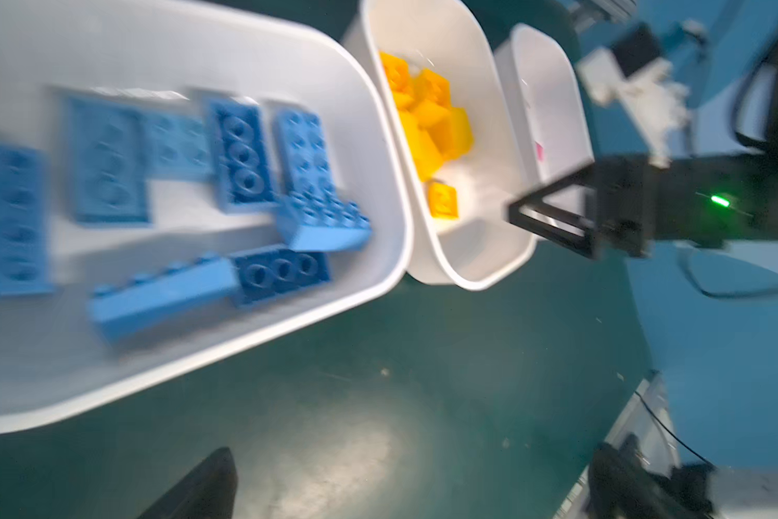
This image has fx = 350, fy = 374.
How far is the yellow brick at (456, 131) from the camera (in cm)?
36.8
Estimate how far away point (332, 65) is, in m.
0.240
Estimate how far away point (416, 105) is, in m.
0.313
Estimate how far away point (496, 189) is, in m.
0.372
